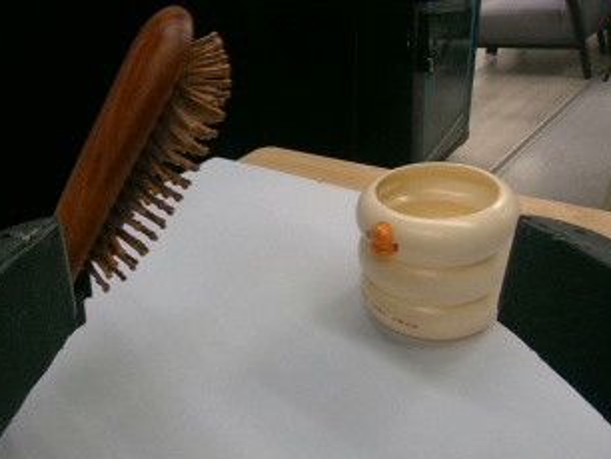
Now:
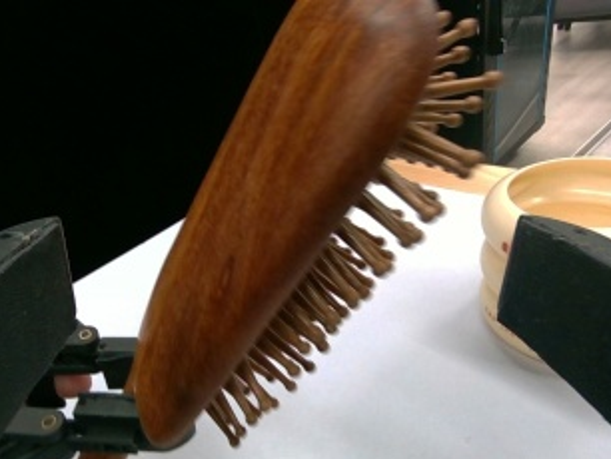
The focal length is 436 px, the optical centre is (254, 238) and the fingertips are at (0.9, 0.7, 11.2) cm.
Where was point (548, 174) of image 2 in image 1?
[414, 176]
